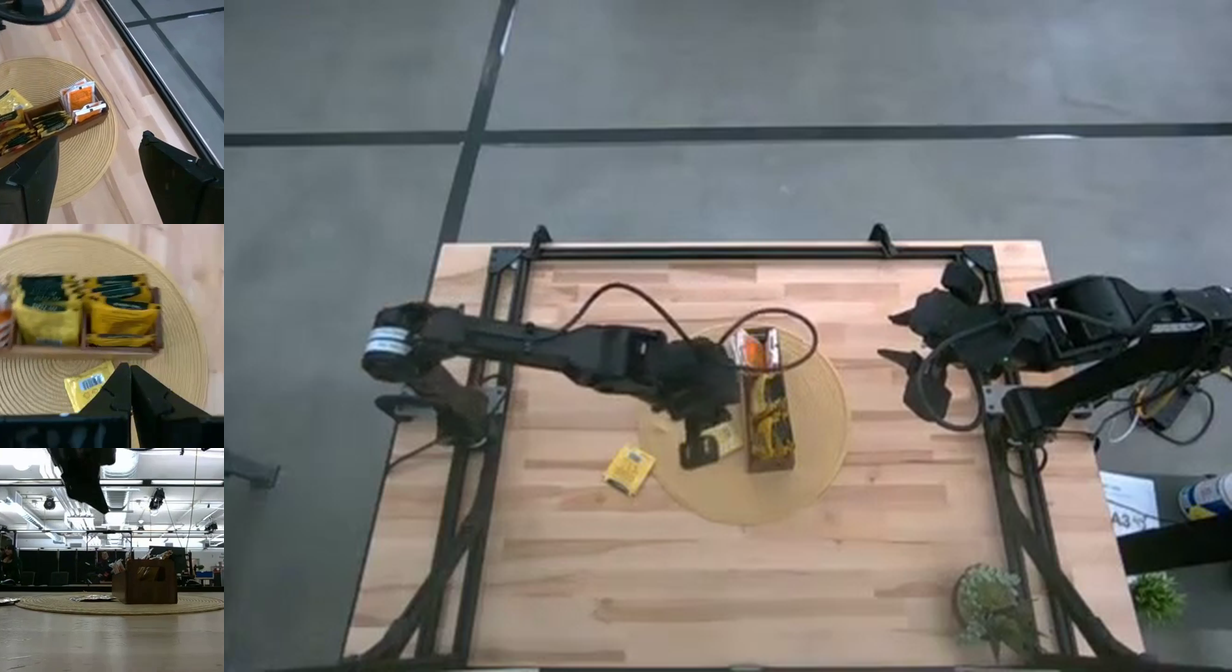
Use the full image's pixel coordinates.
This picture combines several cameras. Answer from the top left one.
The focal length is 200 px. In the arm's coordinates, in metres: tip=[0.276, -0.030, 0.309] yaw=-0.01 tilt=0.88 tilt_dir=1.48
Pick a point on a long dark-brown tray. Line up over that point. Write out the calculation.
Long dark-brown tray: at (44, 127)
Spot straight below the gripper: (73, 202)
Gap right in the image ≈ -0.059 m
Gap up in the image ≈ 0.119 m
Image right, in the arm's axes = (cos(yaw), sin(yaw)) = (cos(-0.01), sin(-0.01)) = (1.000, -0.010)
Image up, in the arm's axes = (-sin(yaw), cos(yaw)) = (0.010, 1.000)
Move = gap right × image right + gap up × image up = -0.059 × (1.000, -0.010) + 0.119 × (0.010, 1.000) = (-0.058, 0.120) m
Target = tip + move = (0.276, -0.030) + (-0.058, 0.120) = (0.218, 0.090) m
Distance to move = √((-0.058)² + 0.120²) = 0.133 m
Lined up already (within 0.02 m)? 0.133 ≥ 0.02, so no
